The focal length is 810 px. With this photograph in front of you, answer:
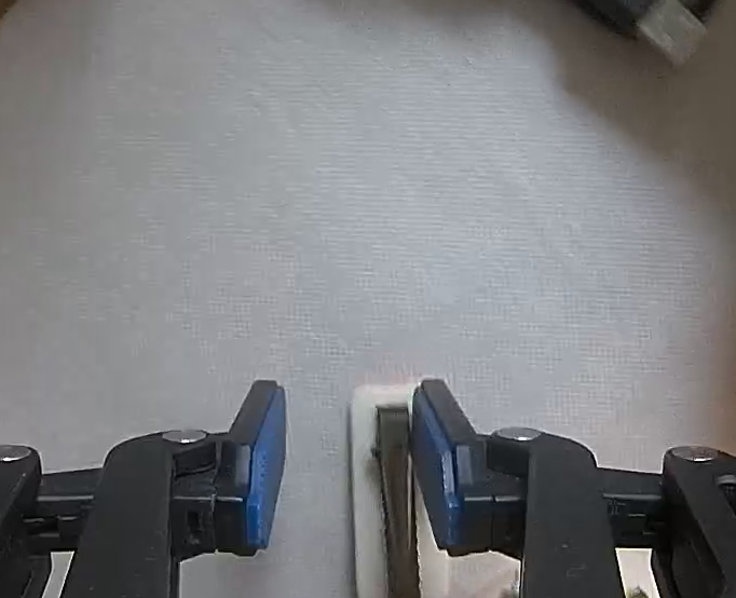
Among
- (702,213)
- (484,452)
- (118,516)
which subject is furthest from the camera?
(702,213)

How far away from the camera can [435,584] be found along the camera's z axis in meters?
0.17

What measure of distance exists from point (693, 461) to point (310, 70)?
0.11m

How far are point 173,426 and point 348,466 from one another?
0.128ft

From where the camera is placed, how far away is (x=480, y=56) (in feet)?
0.53

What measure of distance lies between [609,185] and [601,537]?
0.318 feet

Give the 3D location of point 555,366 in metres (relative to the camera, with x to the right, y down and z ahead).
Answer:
(0.039, 0.014, 0.166)

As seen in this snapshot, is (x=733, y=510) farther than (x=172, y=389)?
No

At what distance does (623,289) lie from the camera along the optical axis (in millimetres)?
163

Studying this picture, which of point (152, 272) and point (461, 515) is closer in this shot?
point (461, 515)

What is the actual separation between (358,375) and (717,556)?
0.10m

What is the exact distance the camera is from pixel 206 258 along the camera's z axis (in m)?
0.17

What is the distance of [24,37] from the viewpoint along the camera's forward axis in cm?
16.7

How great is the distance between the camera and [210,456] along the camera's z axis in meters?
0.11

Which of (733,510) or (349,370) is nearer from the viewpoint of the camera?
(733,510)

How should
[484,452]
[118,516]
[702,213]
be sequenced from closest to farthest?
1. [118,516]
2. [484,452]
3. [702,213]

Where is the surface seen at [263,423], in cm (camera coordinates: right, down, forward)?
(-1.6, 1.9, 12.2)

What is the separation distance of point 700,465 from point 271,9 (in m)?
0.12

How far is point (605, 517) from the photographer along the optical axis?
85 mm

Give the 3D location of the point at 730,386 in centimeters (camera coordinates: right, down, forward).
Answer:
(7.8, 2.0, 16.2)

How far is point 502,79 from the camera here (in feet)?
0.53

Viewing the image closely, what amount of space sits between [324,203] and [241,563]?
8.3 centimetres

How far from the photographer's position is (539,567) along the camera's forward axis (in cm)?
7.6
